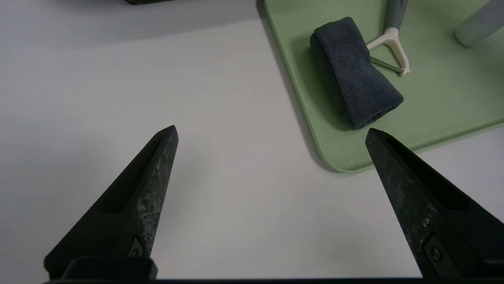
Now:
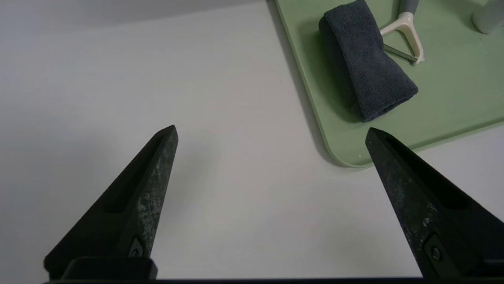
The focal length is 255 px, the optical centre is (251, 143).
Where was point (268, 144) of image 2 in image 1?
[263, 151]
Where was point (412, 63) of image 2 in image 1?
[399, 74]
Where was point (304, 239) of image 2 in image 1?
[300, 242]
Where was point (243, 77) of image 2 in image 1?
[239, 89]
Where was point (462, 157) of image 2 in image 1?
[450, 162]
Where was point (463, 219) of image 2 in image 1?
on the gripper
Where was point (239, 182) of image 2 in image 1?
[236, 187]
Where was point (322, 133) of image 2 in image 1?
[315, 141]
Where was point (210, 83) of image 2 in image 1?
[208, 95]
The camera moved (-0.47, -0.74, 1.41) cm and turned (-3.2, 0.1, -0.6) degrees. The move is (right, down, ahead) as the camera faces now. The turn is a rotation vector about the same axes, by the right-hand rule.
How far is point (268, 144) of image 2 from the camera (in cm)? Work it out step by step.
In image 1: (263, 151)
Lens distortion: small
With the camera's turn undone = (263, 151) rotated by (3.2, -0.1, 0.6) degrees = (263, 137)
Parallax in y = 137 - 144 = -7 px, too small to triangulate
Depth by eye ≈ 27.0 cm
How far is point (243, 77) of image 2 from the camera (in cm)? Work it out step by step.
In image 1: (239, 89)
Lens distortion: small
With the camera's turn undone = (239, 89) rotated by (3.2, -0.1, 0.6) degrees = (239, 74)
Parallax in x = 239 - 243 = -4 px, too small to triangulate
Depth by eye ≈ 28.4 cm
